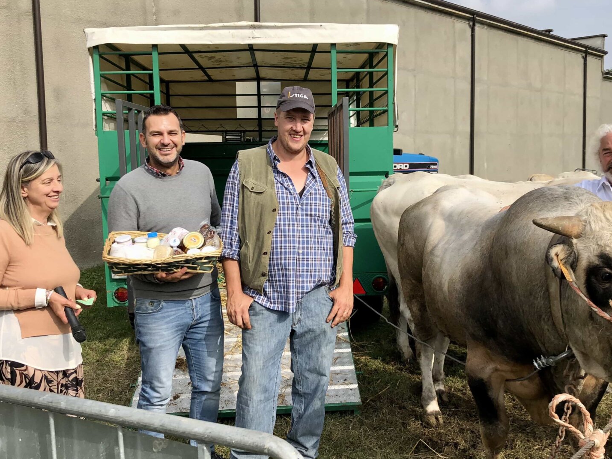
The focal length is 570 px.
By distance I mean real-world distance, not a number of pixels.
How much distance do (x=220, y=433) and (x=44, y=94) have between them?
9502 millimetres

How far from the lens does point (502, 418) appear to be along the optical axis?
2746 mm

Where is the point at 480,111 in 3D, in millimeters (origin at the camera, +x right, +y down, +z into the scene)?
(5177, -3501, 16500)

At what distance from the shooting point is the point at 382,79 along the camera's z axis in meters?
7.48

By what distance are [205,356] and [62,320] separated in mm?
716

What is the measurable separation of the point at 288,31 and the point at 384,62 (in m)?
1.95

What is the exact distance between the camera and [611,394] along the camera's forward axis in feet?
14.1

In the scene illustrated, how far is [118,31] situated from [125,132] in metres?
1.30

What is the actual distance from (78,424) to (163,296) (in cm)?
124

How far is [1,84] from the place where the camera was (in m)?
9.06

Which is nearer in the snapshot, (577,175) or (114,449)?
(114,449)

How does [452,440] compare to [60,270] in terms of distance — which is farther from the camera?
[452,440]

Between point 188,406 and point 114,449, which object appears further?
point 188,406

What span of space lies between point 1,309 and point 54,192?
549mm

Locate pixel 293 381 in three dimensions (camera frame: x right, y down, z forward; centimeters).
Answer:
(-7, 82, 308)

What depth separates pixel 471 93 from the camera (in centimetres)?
1613

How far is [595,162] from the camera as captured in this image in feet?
10.1

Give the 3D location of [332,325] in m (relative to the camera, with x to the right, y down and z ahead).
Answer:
(0.13, 0.48, 2.86)

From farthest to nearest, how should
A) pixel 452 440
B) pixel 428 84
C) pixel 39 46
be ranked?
1. pixel 428 84
2. pixel 39 46
3. pixel 452 440

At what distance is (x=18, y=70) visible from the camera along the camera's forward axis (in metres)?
9.18

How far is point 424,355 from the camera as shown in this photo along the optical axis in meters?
4.14

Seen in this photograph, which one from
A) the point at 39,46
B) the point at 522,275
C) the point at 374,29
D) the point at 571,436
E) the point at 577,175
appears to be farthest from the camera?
the point at 39,46

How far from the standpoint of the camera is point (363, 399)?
435 centimetres
